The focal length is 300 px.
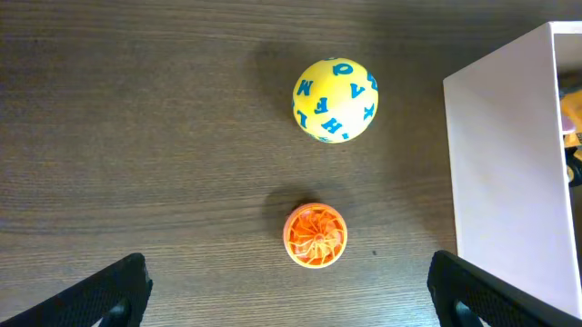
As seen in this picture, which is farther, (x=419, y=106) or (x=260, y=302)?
(x=419, y=106)

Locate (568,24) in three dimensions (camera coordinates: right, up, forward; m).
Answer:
(0.175, 0.088, 0.186)

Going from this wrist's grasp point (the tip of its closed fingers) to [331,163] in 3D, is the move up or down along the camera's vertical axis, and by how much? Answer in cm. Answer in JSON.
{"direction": "up", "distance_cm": 3.4}

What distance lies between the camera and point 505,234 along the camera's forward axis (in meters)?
0.221

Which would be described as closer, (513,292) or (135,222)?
(513,292)

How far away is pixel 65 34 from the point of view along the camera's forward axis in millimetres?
248

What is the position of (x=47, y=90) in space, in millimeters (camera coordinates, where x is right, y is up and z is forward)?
(-203, 62, 243)

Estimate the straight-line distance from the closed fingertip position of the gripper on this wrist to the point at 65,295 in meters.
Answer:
0.058

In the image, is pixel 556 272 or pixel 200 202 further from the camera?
pixel 200 202

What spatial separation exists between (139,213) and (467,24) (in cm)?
35.6

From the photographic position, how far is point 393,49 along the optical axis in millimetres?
281

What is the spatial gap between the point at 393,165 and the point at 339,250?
0.310 feet

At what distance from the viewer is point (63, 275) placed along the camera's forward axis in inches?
9.23

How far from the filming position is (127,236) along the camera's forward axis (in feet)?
0.795

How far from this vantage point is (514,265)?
21.4 cm

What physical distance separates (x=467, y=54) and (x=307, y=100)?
191 mm

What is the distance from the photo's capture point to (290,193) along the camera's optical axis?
260 mm

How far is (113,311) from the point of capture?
0.258 feet

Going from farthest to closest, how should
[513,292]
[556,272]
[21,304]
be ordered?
1. [21,304]
2. [556,272]
3. [513,292]

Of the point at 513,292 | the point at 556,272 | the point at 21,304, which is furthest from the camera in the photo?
the point at 21,304

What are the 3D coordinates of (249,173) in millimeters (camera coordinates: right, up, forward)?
(-37, -7, 257)

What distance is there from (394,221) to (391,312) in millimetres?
82

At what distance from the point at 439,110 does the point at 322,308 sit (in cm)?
21.4

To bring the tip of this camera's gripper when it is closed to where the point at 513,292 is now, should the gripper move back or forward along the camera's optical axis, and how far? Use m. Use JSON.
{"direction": "back", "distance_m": 0.030}

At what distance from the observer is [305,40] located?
0.891 ft

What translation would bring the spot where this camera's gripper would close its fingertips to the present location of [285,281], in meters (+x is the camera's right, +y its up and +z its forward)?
(-0.004, -0.067, 0.159)

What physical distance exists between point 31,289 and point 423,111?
14.44 inches
